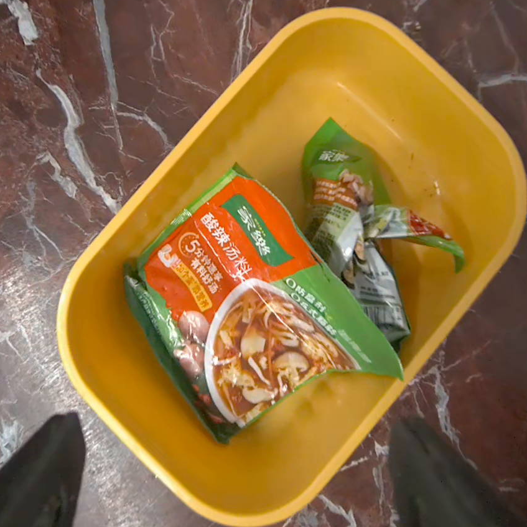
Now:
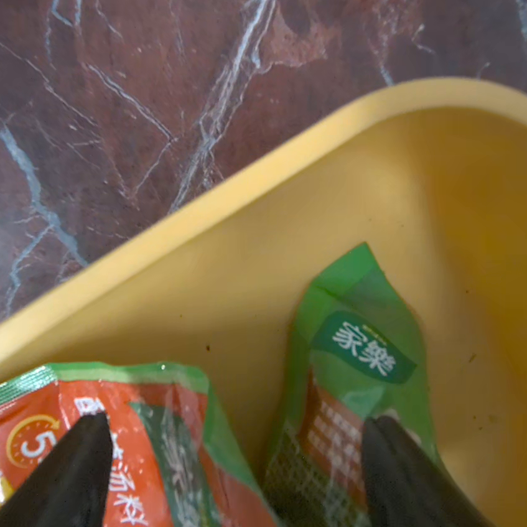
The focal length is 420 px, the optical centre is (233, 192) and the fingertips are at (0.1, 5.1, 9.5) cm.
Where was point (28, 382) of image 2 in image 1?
[180, 219]
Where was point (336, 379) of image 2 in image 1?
[322, 171]
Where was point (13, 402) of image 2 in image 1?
[176, 230]
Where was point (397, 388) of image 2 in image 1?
[350, 163]
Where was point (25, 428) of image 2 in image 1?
[184, 239]
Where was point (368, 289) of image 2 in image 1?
[338, 138]
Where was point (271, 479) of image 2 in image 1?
[309, 227]
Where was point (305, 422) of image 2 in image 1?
[312, 193]
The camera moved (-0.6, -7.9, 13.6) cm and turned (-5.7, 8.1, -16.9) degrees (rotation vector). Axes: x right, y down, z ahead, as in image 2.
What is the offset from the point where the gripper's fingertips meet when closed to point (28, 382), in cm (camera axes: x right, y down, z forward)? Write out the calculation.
In image 1: (180, 219)
Lens distortion: small
Corrected for the turn = (180, 219) rotated by (5.7, -8.1, 16.9) degrees = (119, 152)
Parallax in y = 152 − 382 = -230 px
Pixels from centre = 152 − 192 = -40 px
Depth = (focal length × move down − pixels from centre × move ahead) / parallax = (420 × (-7.9) − (-40) × 13.6) / (-230) = (-3318 − (-544)) / (-230) = -2774 / (-230) = 12.1 cm
Right of the camera ≈ -5.9 cm
Down from the camera ≈ 5.1 cm
Offset = (right, down, depth) − fingertips = (-5.9, 5.1, 12.1) − (0.1, 5.1, 9.5) = (-6.0, 0.0, 2.6) cm
If I closed now, would that point be between the fingertips? no
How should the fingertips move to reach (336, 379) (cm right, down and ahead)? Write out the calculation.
In image 1: (322, 171)
Lens distortion: small
Corrected for the turn = (322, 171) rotated by (5.7, -8.1, 16.9) degrees = (271, 148)
Parallax in y = 148 − 379 = -231 px
Pixels from centre = 148 − 192 = -44 px
Depth = (focal length × move down − pixels from centre × move ahead) / parallax = (420 × (-7.9) − (-44) × 13.6) / (-231) = (-3318 − (-598.4)) / (-231) = -2719.6 / (-231) = 11.8 cm
Right of the camera ≈ 2.9 cm
Down from the camera ≈ 4.9 cm
Offset = (right, down, depth) − fingertips = (2.9, 4.9, 11.8) − (0.1, 5.1, 9.5) = (2.8, -0.2, 2.3) cm
If I closed now, would that point be between the fingertips? no
